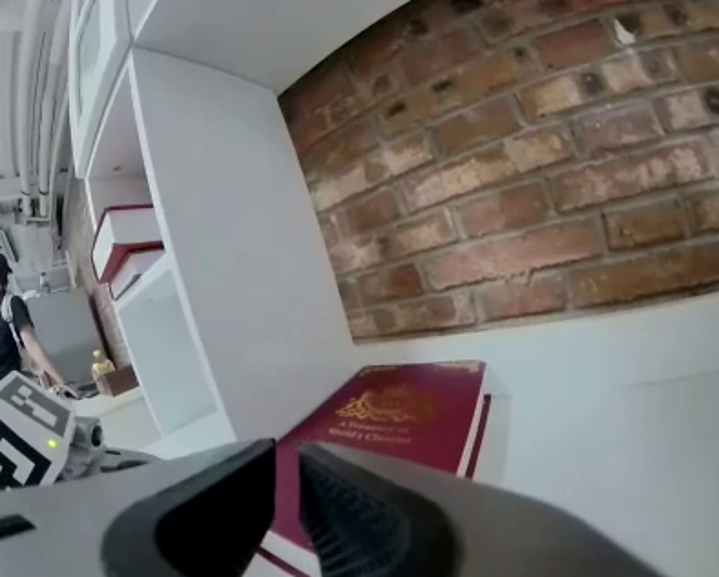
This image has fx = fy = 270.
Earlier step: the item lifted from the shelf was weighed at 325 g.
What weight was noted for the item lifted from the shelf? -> 325 g
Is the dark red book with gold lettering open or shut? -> The book is shut.
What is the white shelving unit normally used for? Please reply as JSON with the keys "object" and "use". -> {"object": "white shelving unit", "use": "storing and displaying things"}
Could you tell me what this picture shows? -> A gripper's dark fingers are near a dark red book on a white surface, beside white shelving and a brick wall, with part of a person in the background at the left.
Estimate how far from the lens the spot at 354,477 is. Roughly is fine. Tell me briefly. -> Approximately 8 centimeters.
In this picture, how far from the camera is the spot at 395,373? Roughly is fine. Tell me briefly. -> 35 centimeters or so.
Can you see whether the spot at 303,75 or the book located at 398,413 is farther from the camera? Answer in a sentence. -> The spot at 303,75 is the more distant one.
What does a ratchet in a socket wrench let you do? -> It lets you keep turning a fastener in one direction without taking the wrench off between strokes.
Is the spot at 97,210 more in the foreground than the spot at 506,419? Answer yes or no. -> no
